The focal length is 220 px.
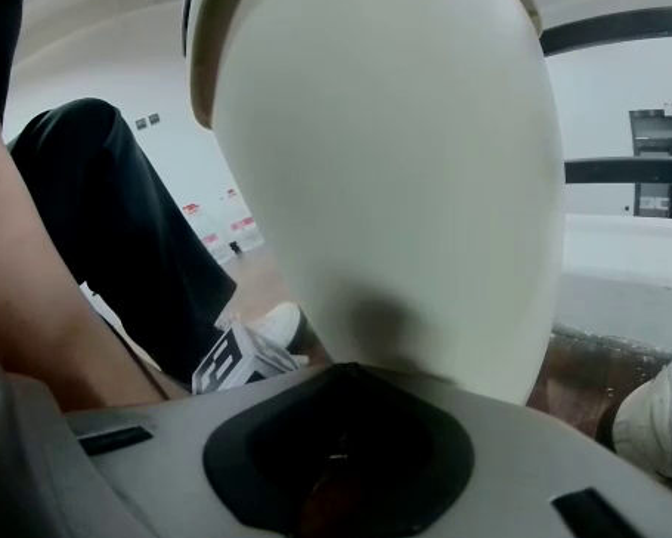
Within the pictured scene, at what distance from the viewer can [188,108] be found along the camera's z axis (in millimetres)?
1817

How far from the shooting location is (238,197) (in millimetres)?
2212

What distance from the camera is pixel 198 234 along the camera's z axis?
2055mm

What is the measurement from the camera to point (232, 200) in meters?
2.19

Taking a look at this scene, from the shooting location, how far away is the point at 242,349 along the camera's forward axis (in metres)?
0.14

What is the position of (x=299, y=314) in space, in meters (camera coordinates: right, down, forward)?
(-0.105, 0.129, 0.631)

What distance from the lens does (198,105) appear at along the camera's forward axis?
0.448ft

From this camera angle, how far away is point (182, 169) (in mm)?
1943

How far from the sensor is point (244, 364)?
124 millimetres

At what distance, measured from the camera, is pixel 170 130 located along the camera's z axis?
1793mm
